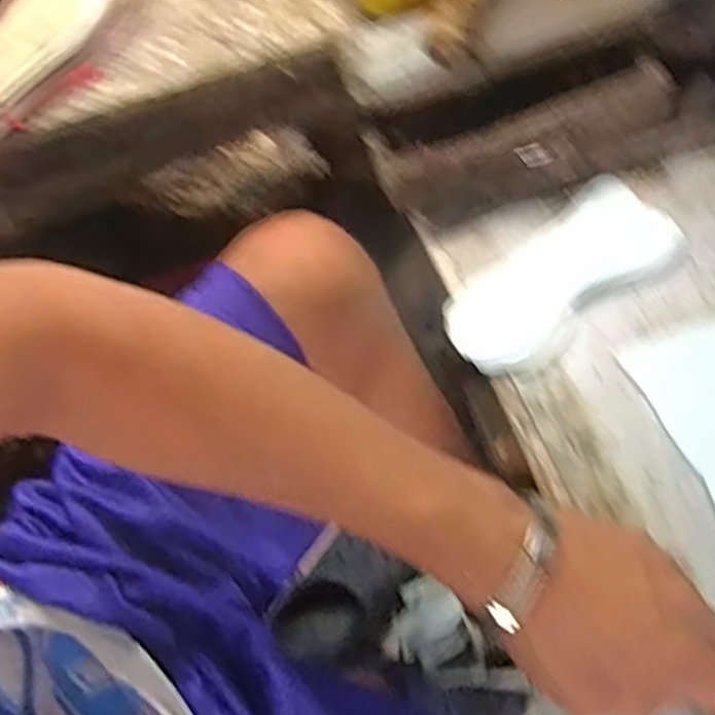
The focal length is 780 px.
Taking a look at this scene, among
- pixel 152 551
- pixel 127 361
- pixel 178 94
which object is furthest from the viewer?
pixel 178 94

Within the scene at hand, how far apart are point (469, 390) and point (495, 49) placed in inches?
17.69

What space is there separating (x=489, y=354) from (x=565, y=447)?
0.102 meters

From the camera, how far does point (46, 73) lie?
2.178 ft

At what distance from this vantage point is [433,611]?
3.325 feet

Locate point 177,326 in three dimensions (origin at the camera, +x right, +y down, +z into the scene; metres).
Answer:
(-0.078, -0.015, 0.348)

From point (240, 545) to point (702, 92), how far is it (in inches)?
26.67

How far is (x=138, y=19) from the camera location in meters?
0.688

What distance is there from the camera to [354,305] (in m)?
0.579

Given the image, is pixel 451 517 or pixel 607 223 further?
pixel 607 223

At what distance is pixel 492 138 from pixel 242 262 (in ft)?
0.967

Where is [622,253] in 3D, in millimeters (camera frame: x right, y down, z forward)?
(253, -100, 716)

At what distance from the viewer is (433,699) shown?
0.936 meters

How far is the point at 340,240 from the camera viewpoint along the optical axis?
56.0 centimetres

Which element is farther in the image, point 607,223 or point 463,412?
point 463,412

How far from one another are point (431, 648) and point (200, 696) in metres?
0.541

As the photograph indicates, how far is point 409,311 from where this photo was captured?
3.264ft

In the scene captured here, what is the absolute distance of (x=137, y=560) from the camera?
51.5cm

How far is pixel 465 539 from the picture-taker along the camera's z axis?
361mm

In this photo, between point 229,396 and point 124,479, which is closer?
point 229,396

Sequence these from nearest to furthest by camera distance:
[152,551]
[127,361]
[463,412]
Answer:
[127,361] → [152,551] → [463,412]

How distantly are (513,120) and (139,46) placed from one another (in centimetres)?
34.9

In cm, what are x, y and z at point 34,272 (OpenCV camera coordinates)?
(-14.0, -3.9, 34.8)
